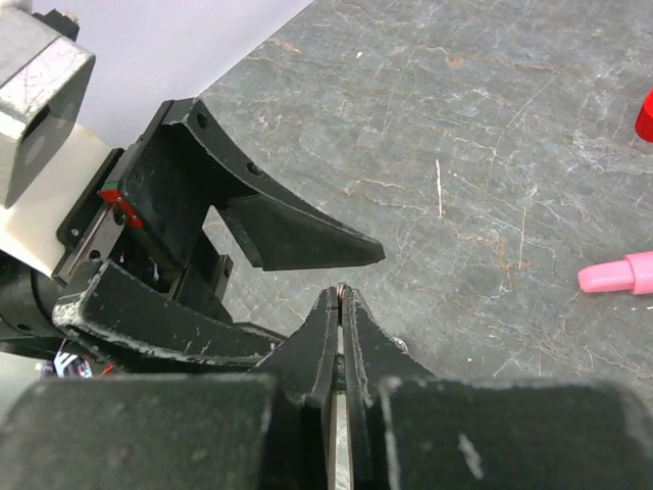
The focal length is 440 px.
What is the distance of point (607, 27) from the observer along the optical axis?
1.470 ft

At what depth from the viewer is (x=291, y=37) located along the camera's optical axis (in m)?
0.624

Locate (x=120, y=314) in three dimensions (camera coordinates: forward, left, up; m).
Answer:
(0.137, 0.063, -0.021)

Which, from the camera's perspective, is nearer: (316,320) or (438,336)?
(316,320)

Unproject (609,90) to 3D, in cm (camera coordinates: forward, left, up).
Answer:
(41.9, -27.9, 15.2)

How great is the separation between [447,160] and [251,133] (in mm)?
258

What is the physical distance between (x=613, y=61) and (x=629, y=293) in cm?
24.6

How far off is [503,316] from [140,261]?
29.9 cm

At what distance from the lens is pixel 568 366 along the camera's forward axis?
338 mm

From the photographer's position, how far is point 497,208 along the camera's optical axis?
0.412m

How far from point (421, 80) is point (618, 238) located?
0.274 metres

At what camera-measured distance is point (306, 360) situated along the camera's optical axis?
0.282 feet

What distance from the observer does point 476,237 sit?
0.408 meters

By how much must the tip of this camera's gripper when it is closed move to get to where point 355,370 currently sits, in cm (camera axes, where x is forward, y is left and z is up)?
(-6.9, 0.0, -0.5)

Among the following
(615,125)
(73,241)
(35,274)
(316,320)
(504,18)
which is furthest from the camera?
(504,18)

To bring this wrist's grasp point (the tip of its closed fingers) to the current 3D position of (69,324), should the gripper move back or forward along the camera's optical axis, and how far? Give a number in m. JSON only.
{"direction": "back", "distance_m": 0.022}

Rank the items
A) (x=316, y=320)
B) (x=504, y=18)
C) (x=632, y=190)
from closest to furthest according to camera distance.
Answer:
(x=316, y=320) → (x=632, y=190) → (x=504, y=18)

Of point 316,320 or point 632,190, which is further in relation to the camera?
point 632,190

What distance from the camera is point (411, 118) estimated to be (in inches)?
19.29

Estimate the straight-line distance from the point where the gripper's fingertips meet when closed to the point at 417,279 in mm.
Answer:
276

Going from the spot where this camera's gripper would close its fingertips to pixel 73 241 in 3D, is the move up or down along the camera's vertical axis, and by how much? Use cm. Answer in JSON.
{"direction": "up", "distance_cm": 1.9}

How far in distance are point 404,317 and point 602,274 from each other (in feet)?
0.543

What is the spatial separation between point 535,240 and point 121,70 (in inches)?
23.11

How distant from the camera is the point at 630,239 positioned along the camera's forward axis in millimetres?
358

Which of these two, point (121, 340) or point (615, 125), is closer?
point (121, 340)

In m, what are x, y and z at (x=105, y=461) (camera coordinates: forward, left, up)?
(0.031, 0.015, -0.015)

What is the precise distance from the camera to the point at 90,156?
0.562 ft
